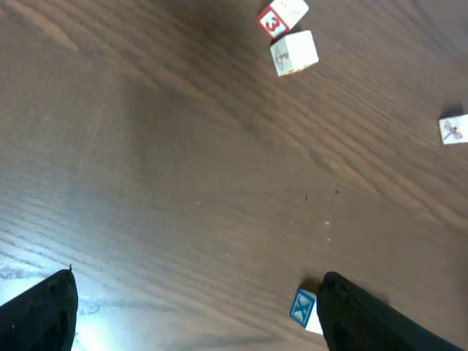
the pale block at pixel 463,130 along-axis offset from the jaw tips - 26.8 cm
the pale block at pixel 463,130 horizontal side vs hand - right
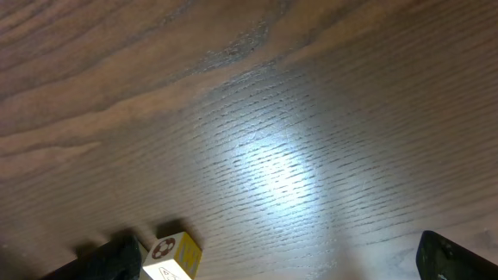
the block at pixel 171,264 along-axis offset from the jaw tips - 8.7 cm
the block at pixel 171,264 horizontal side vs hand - left
